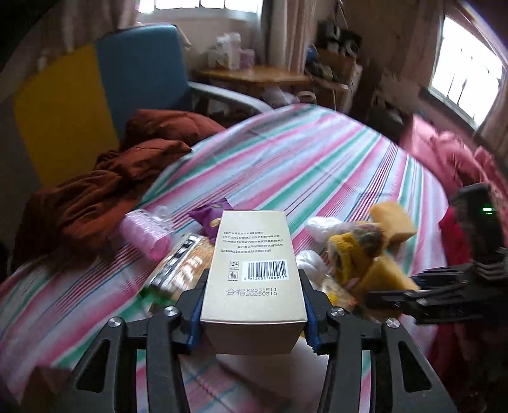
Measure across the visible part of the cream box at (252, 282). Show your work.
Actual size ≈ 4.7 cm
Opposite edges: (207, 282), (300, 283)
Size in pixels = sqrt((300 - 207)^2 + (283 - 282)^2) = 93 px
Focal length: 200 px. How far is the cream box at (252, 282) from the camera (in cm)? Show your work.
Distance from the camera = focal length * actual size / size in pixels = 200 * 4.7 / 93 = 10.1 cm
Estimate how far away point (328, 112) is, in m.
0.562
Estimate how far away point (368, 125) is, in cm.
198.1
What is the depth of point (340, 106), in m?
1.648
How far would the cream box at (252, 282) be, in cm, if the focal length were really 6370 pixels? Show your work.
Distance from the camera = focal length * actual size / size in pixels = 6370 * 4.7 / 93 = 321.9 cm
